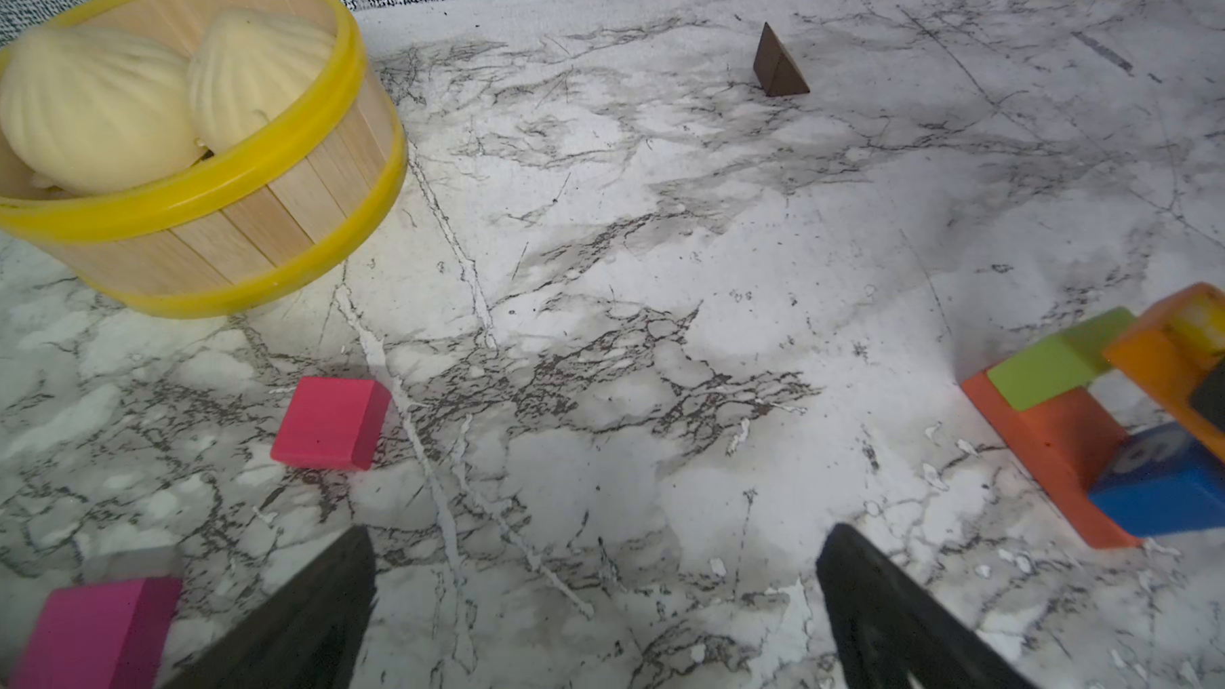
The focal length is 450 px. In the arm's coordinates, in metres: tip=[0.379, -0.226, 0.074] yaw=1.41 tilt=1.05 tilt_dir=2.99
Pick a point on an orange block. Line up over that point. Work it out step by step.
Orange block: pixel (1064, 439)
Spot straight below the gripper: (591, 578)
Error right in the image ≈ 0.163 m
Error up in the image ≈ 0.037 m
Image right, in the arm's axes = (cos(yaw), sin(yaw)) = (cos(1.41), sin(1.41)) = (0.160, 0.987)
Image up, in the arm's axes = (-sin(yaw), cos(yaw)) = (-0.987, 0.160)
Move = error right × image right + error up × image up = 0.163 × (0.160, 0.987) + 0.037 × (-0.987, 0.160) = (-0.010, 0.167) m
New position = tip + move = (0.379, -0.226) + (-0.010, 0.167) = (0.369, -0.059) m
Distance to move = √((-0.010)² + 0.167²) = 0.167 m
Lined up before moving (within 0.02 m)? 0.167 ≥ 0.02, so no
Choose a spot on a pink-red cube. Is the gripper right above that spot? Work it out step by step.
Pink-red cube: pixel (327, 436)
Spot straight below the gripper: (591, 578)
Error right in the image ≈ -0.095 m
Error up in the image ≈ 0.041 m
Image right, in the arm's axes = (cos(yaw), sin(yaw)) = (cos(1.41), sin(1.41)) = (0.160, 0.987)
Image up, in the arm's axes = (-sin(yaw), cos(yaw)) = (-0.987, 0.160)
Move = error right × image right + error up × image up = -0.095 × (0.160, 0.987) + 0.041 × (-0.987, 0.160) = (-0.056, -0.087) m
New position = tip + move = (0.379, -0.226) + (-0.056, -0.087) = (0.323, -0.313) m
Distance to move = √((-0.056)² + (-0.087)²) = 0.103 m
Lined up (within 0.02 m)? 0.103 ≥ 0.02, so no
